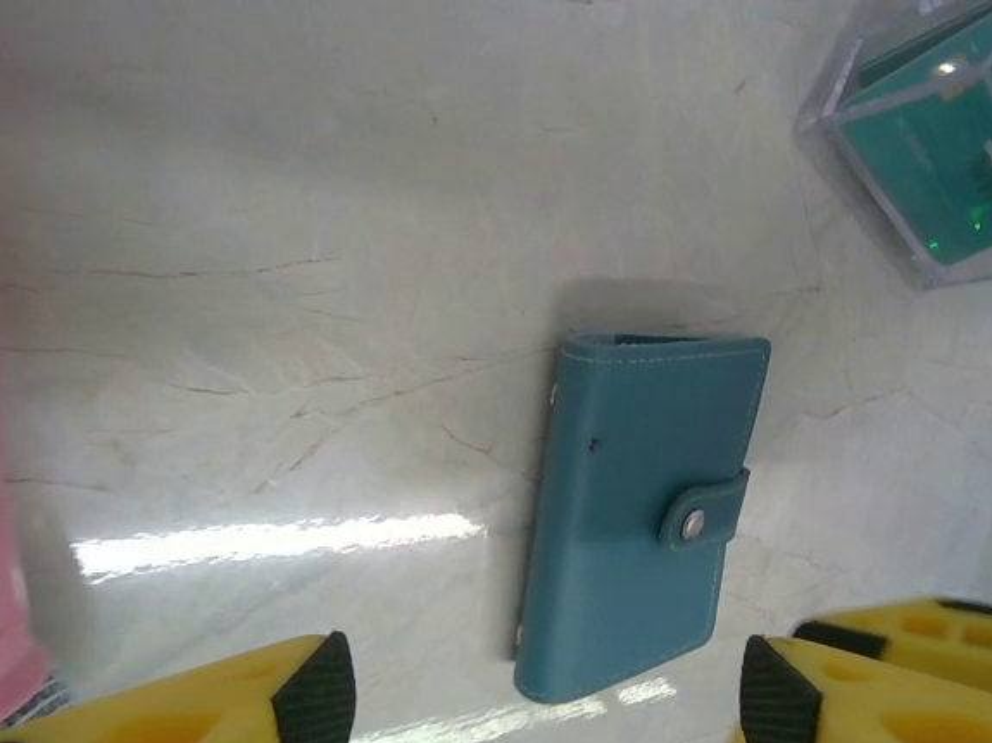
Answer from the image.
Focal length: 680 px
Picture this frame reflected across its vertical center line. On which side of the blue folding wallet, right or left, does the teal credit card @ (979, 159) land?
left
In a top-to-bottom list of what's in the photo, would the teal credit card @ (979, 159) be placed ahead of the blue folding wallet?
yes
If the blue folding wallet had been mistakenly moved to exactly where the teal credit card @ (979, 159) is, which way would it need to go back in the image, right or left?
left
